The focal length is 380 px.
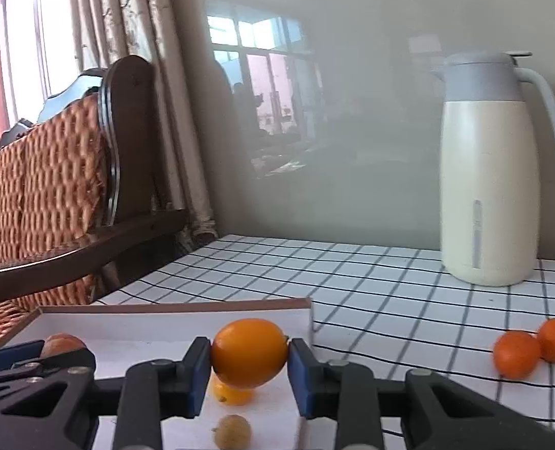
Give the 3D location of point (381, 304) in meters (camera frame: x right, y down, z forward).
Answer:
(0.117, 0.087, 0.409)

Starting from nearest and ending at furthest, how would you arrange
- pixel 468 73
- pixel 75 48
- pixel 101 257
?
pixel 468 73
pixel 101 257
pixel 75 48

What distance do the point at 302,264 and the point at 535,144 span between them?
1.192ft

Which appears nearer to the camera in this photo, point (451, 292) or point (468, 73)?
point (468, 73)

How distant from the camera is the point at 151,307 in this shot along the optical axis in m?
0.380

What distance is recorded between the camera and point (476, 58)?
352mm

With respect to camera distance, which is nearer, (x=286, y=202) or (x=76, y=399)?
(x=76, y=399)

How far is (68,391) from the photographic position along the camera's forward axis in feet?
0.230

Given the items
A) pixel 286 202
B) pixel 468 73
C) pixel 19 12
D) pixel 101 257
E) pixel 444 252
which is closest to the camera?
pixel 468 73

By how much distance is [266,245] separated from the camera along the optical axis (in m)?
0.655

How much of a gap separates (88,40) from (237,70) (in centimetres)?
41.3

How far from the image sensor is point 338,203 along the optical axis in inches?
25.33

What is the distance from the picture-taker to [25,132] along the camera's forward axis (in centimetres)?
102.5

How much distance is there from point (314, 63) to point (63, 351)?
57.2 cm

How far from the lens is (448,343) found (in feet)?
1.038

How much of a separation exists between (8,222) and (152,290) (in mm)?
825

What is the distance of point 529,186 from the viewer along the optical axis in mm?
365

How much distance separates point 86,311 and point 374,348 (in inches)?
12.38

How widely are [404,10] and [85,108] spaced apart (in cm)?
63.1

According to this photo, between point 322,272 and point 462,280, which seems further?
point 322,272

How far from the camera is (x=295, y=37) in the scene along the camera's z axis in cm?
60.0

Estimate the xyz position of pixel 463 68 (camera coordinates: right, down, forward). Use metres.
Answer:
(0.209, -0.179, 0.365)

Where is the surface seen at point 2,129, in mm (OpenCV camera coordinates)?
(-1404, -535, 1555)
